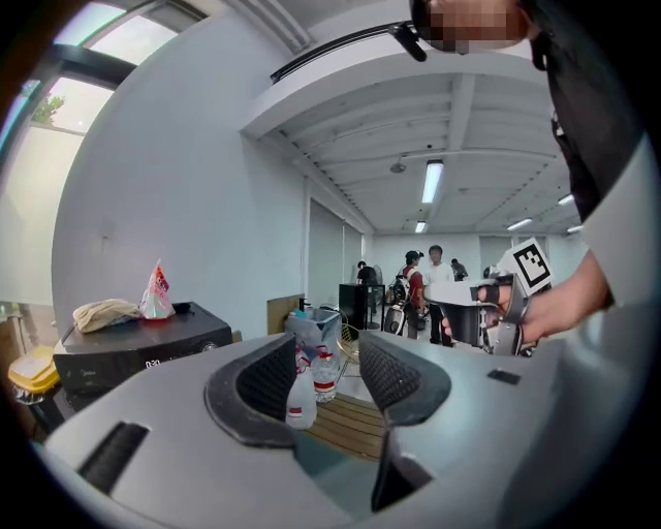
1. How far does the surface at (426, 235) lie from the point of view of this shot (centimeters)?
455.5 cm
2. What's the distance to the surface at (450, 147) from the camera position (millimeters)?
1264 mm
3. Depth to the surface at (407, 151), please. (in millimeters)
1661 mm
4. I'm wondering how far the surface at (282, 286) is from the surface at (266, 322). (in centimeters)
44.0 cm
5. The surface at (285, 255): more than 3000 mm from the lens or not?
no
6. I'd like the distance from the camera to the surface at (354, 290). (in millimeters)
2649 mm
